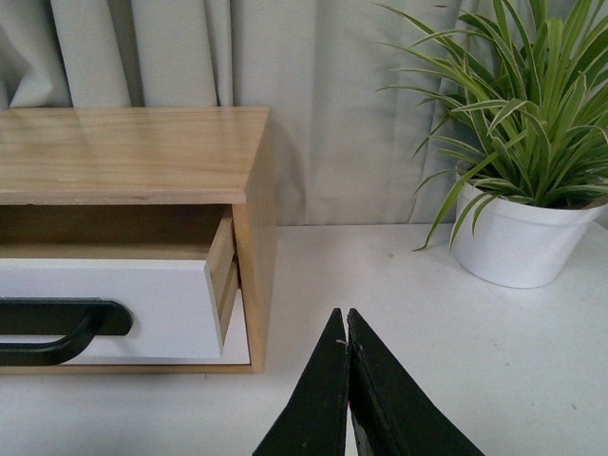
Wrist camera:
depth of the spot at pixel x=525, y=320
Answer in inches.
About 18 inches
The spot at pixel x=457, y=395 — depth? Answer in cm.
About 37 centimeters
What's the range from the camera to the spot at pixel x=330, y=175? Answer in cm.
About 59 centimeters
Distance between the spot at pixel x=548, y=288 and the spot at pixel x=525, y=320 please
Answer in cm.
About 8 centimeters
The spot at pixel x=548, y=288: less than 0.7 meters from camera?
Yes
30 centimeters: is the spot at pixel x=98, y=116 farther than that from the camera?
Yes
